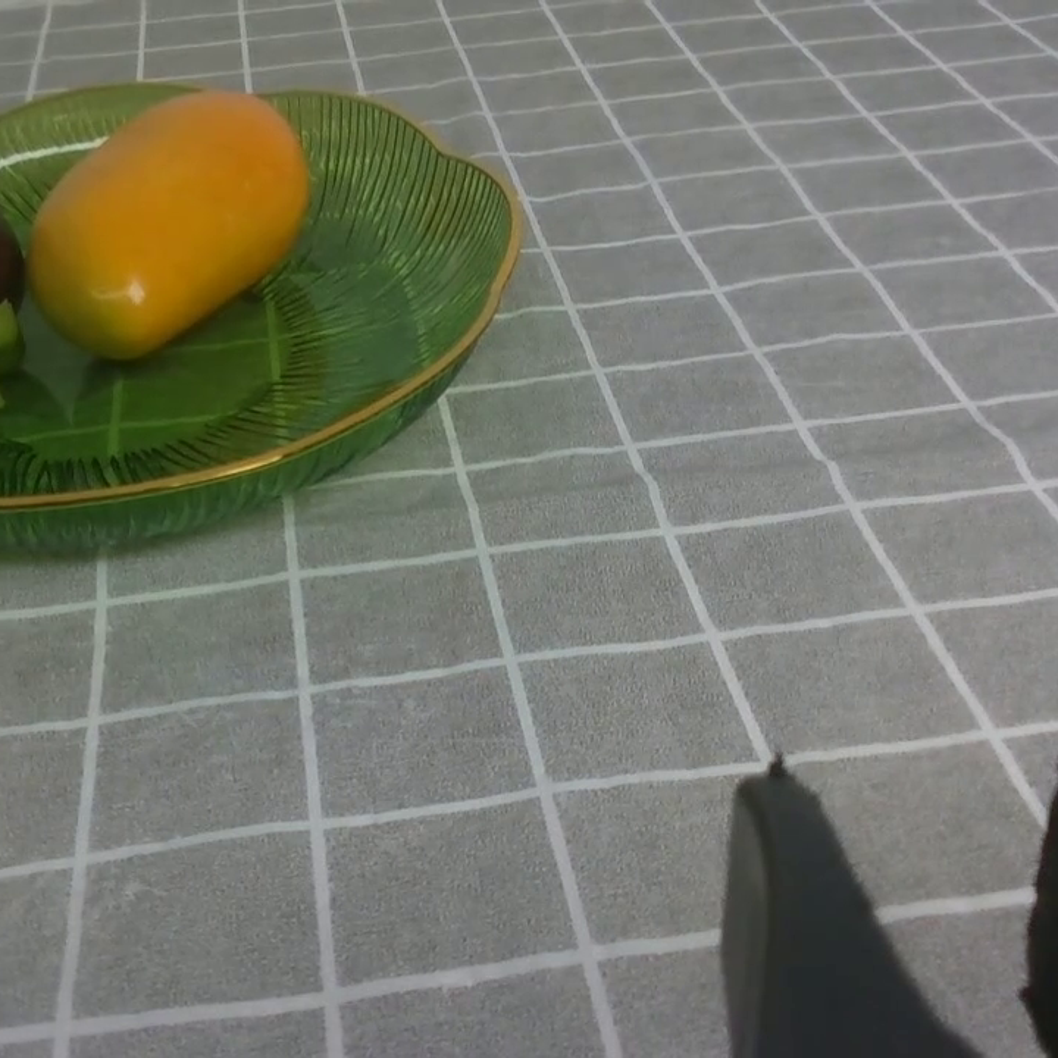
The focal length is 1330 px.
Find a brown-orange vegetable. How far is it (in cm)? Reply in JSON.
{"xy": [166, 225], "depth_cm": 38.6}
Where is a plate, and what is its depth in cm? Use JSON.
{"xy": [134, 450], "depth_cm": 38.0}
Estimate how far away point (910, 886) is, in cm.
25.7
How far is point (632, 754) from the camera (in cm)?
28.5
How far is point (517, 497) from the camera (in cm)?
35.5
